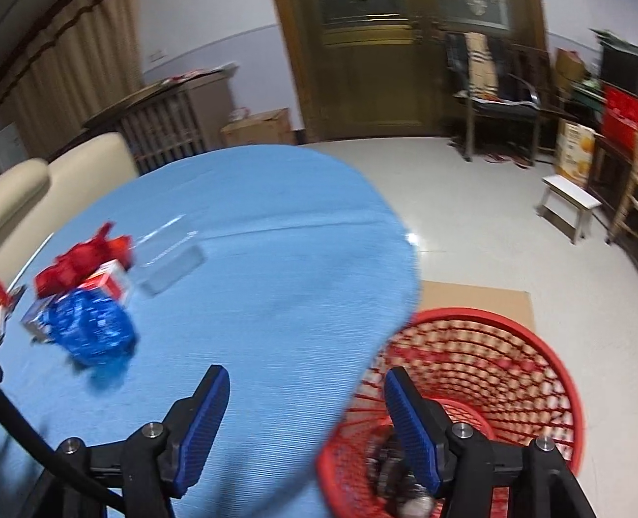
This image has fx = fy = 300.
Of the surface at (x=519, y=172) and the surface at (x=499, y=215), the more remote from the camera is the surface at (x=519, y=172).
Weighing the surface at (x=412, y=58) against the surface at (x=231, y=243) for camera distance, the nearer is the surface at (x=231, y=243).
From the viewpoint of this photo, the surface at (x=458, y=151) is 2.10 meters away.
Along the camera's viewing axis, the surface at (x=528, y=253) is 1.14 meters out.
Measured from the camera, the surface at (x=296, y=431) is 0.17 meters away.
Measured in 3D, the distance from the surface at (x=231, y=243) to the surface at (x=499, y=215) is 1.51 meters.
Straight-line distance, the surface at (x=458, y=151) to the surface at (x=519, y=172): 0.53 meters.
